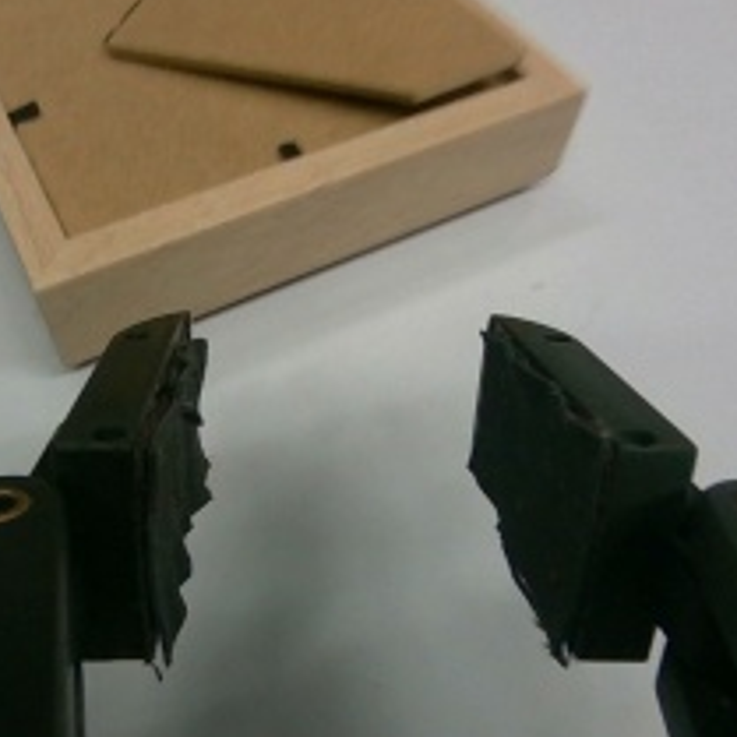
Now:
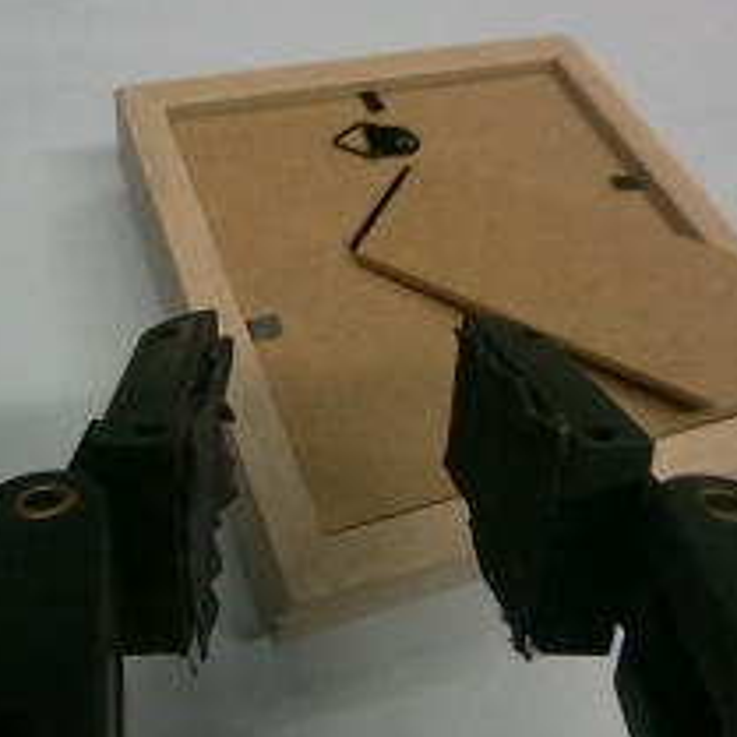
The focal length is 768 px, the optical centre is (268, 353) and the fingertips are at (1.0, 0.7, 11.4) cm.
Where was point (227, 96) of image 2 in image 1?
out of view
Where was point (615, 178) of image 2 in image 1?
out of view
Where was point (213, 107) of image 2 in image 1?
out of view
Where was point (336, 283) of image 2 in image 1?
[93, 74]
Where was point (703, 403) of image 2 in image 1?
[406, 98]
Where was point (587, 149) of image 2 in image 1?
out of view
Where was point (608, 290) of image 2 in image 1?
[325, 33]
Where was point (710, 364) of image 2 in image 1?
[411, 68]
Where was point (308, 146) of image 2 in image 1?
out of view
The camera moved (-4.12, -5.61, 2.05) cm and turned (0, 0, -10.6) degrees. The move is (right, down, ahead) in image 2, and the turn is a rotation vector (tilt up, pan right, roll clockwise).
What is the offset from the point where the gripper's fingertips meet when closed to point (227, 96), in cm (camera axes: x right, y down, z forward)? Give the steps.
Match in image 1: out of view, so can't triangulate
Estimated depth ~ 17.7 cm
Right of the camera = (x - centre x) * depth / focal length = (227 - 268) * 17.7 / 768 = -0.9 cm
Down from the camera = (y - centre y) * depth / focal length = (96 - 353) * 17.7 / 768 = -5.9 cm
Offset = (right, down, depth) - fingertips = (-0.9, -5.9, 17.7) - (1.0, 0.7, 11.4) = (-1.9, -6.6, 6.3) cm
Would the fingertips close on that exact spot? no
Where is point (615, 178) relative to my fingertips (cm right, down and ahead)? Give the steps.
Match in image 1: out of view, so can't triangulate
Estimated depth ~ 17.9 cm
Right of the camera = (x - centre x) * depth / focal length = (615 - 268) * 17.9 / 768 = 8.1 cm
Down from the camera = (y - centre y) * depth / focal length = (178 - 353) * 17.9 / 768 = -4.1 cm
Offset = (right, down, depth) - fingertips = (8.1, -4.1, 17.9) - (1.0, 0.7, 11.4) = (7.1, -4.8, 6.5) cm
Would the fingertips close on that exact spot? no
